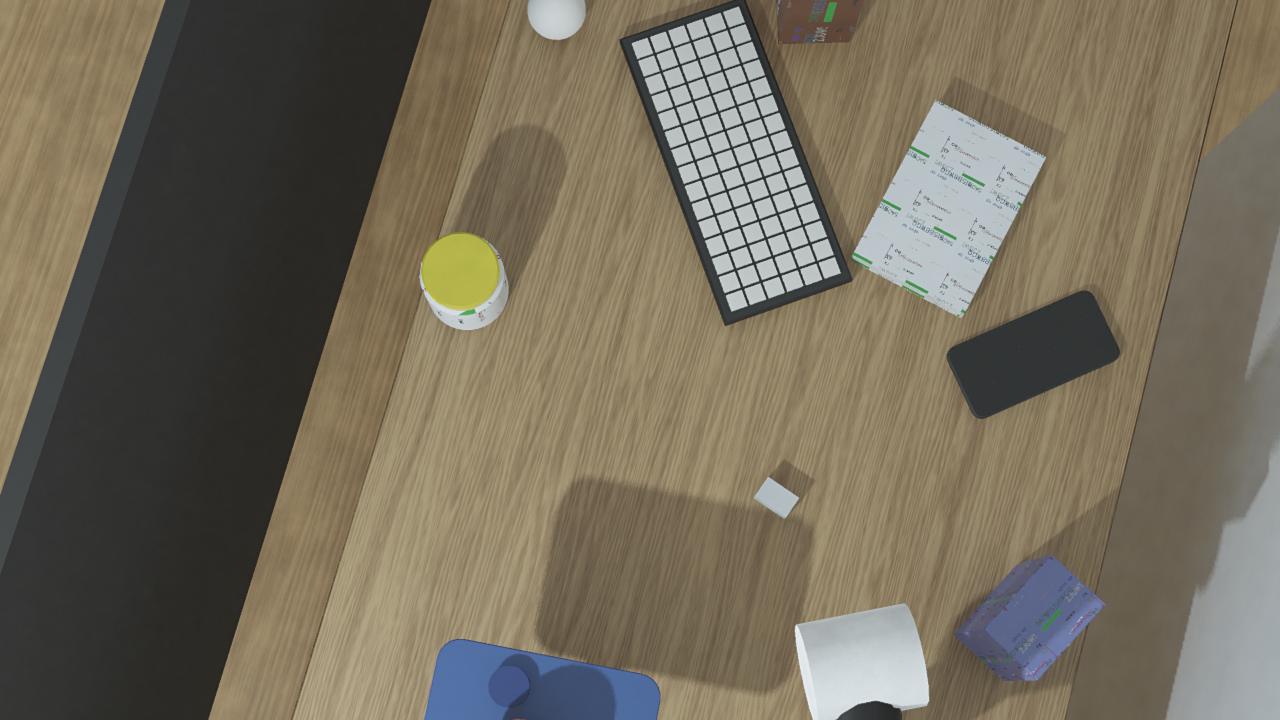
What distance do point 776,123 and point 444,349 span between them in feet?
1.272

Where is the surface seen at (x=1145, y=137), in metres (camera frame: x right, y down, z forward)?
(0.494, -0.217, 1.941)

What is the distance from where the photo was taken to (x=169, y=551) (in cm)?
205.7

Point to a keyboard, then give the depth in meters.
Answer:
(735, 161), 1.919 meters

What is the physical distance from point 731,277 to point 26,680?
28.87 inches

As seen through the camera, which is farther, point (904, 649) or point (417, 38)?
point (417, 38)

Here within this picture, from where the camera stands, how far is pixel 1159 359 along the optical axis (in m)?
2.455

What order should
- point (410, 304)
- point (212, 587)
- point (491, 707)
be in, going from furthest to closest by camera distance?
point (410, 304)
point (212, 587)
point (491, 707)

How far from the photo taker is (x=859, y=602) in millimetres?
1865

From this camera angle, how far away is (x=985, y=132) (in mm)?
1918

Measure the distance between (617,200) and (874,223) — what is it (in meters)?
0.249

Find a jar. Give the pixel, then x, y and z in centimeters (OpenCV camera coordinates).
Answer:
[464, 280], at (-16.0, -7.2, 181.1)

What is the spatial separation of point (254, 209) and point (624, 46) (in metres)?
0.414

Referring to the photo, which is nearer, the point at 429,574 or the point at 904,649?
the point at 904,649

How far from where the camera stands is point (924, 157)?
1913 mm

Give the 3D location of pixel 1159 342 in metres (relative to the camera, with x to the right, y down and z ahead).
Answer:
(0.649, -0.022, 2.481)

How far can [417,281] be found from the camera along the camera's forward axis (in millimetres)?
2583

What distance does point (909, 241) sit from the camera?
1.900 m

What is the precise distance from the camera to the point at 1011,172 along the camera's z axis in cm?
191.1
